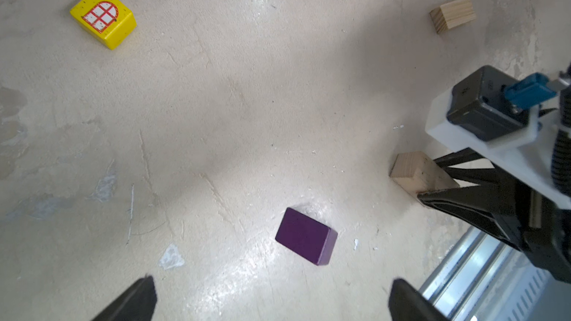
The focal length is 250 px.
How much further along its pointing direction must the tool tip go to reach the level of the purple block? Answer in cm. 8.8 cm.
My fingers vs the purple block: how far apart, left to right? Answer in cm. 2.9 cm right.
